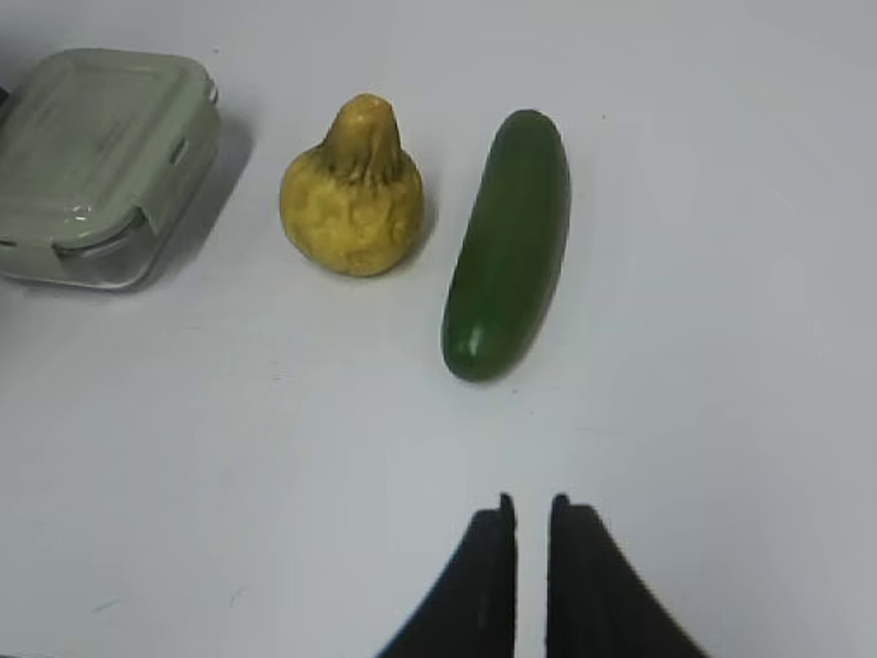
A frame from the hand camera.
(1) Does the right half of the photo contain less or more of the lid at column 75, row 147 than the left half?
Solution: less
(2) If I widen the canvas only on the side opposite where the lid lies relative to the gripper, do I extend the right or left edge?
Solution: right
